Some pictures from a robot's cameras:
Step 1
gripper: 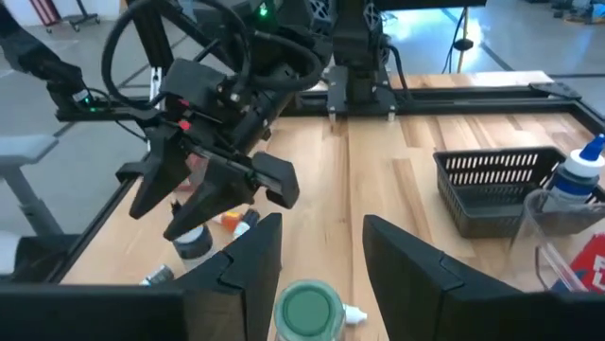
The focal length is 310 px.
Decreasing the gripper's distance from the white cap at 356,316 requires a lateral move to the right.
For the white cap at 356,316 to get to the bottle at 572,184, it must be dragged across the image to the right.
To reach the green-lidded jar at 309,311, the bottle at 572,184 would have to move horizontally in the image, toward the left.
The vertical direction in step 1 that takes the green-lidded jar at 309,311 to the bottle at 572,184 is up.
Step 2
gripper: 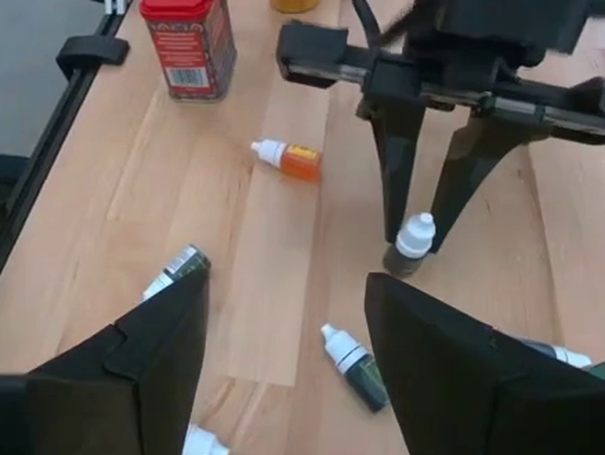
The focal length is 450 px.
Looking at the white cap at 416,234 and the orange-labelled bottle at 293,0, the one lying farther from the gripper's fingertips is the orange-labelled bottle.
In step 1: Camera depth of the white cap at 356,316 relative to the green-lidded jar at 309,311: farther.
